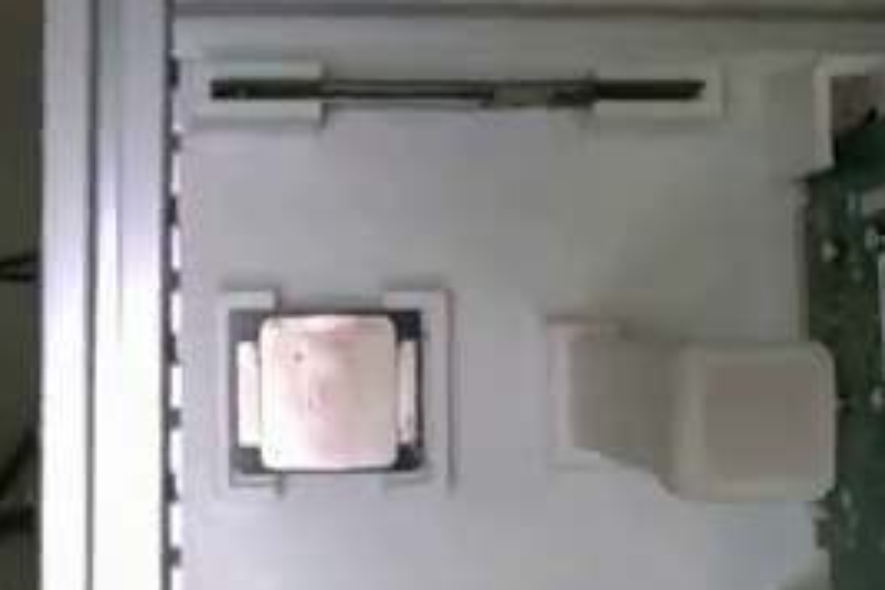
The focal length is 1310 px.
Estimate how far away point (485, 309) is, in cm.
36.9
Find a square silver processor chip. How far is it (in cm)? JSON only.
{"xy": [329, 386], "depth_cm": 35.5}
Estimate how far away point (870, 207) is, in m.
0.33
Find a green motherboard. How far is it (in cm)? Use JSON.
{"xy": [876, 207], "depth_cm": 32.8}
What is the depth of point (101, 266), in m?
0.38
